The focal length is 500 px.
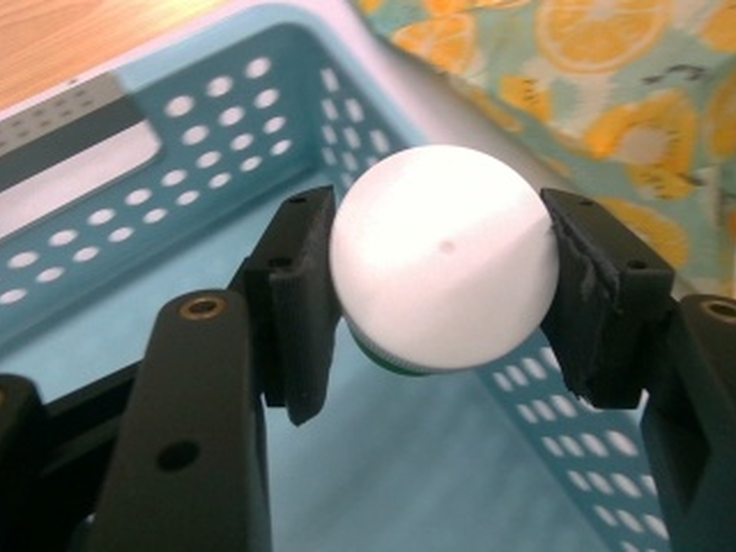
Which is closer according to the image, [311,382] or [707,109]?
[311,382]

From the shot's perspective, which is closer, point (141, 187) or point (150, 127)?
point (150, 127)

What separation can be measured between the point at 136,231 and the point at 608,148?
7.55 inches

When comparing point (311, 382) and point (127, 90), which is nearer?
point (311, 382)

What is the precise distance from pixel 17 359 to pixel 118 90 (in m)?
0.124

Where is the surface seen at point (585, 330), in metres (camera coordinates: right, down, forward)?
(0.034, 0.008, 0.075)

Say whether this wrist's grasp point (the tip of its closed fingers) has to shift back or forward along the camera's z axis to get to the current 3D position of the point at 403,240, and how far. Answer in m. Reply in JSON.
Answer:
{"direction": "back", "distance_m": 0.028}

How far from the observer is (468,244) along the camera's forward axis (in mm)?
79

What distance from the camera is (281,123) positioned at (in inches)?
8.05

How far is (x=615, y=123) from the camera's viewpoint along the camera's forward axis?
0.188 metres

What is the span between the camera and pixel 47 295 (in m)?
0.209

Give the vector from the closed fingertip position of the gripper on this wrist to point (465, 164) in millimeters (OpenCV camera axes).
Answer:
(5, -15, -22)

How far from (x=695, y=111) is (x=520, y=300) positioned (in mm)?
148

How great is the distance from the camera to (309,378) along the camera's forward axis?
80 millimetres

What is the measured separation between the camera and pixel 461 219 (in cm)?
8.0

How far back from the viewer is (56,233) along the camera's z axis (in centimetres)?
18.6

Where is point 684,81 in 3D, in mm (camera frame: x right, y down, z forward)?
(115, -71, 173)

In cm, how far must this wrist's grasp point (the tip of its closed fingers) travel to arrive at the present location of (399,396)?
11.4

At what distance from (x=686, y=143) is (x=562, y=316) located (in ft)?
0.455

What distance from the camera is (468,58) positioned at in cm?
22.7

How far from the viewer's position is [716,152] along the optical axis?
17.6 centimetres

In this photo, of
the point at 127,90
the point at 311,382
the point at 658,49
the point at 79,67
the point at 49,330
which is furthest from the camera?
the point at 79,67

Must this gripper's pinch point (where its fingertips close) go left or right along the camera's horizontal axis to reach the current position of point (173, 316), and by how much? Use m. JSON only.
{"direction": "left", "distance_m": 0.040}

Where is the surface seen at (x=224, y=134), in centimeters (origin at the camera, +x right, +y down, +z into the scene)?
(-5.4, -5.3, 19.2)

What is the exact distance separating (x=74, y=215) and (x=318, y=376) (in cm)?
14.5

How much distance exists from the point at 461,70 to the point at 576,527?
0.203 meters

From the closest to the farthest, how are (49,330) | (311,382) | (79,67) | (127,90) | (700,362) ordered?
(700,362)
(311,382)
(127,90)
(49,330)
(79,67)
